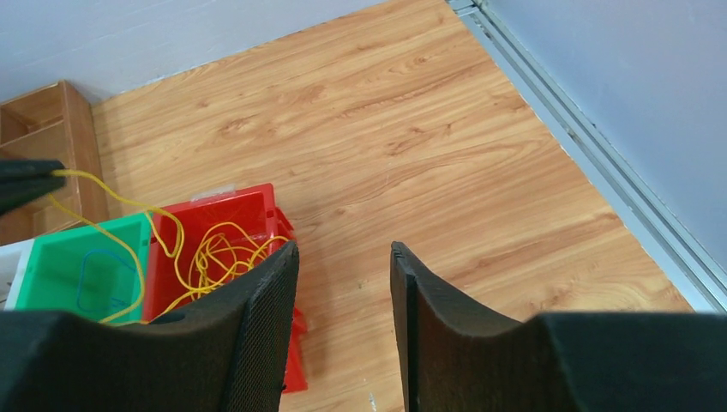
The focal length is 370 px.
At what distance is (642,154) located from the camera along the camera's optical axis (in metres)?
0.421

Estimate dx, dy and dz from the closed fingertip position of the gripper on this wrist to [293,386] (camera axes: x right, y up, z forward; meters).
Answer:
(-0.049, -0.131, 0.154)

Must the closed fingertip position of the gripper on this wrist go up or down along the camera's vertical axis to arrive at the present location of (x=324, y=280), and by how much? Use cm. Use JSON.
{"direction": "down", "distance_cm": 5.9}

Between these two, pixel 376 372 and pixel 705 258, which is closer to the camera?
pixel 376 372

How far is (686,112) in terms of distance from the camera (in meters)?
0.357

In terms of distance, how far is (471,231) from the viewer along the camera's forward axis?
383 mm

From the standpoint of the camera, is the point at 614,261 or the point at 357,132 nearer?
the point at 614,261

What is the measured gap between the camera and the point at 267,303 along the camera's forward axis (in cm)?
10.5

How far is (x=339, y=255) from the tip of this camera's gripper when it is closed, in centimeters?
24.4

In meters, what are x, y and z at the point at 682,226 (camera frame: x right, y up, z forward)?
(0.353, -0.024, 0.399)

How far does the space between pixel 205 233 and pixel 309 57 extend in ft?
1.023

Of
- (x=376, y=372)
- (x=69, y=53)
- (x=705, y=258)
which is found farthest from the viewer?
(x=69, y=53)

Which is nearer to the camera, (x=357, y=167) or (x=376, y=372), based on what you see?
(x=376, y=372)

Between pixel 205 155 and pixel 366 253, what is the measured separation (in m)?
0.258

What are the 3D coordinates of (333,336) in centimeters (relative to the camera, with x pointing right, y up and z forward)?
(-2.6, -12.7, 35.1)

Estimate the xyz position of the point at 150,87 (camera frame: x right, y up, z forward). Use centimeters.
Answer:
(-32.5, 18.1, 56.6)

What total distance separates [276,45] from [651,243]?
55.0 centimetres

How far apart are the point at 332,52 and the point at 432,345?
1.756 ft

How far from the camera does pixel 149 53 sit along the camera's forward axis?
53.4 cm

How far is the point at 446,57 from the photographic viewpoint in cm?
50.8

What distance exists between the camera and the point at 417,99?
47.9cm

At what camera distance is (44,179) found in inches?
7.31

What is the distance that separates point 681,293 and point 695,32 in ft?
0.772

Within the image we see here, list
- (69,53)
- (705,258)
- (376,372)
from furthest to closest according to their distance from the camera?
(69,53)
(705,258)
(376,372)

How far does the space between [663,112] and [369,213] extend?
324 mm

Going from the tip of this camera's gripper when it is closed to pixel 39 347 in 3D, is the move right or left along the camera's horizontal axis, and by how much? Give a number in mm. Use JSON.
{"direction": "left", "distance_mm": 25}

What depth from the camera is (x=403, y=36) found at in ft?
1.775
